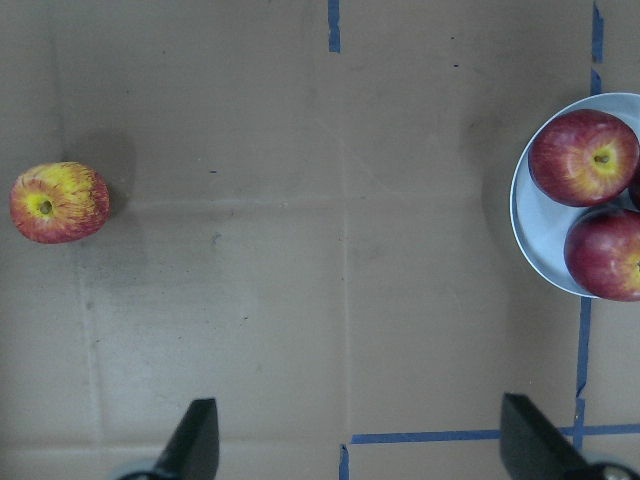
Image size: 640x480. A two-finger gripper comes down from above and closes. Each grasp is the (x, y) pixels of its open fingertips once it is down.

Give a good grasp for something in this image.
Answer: [[56, 151], [74, 251]]

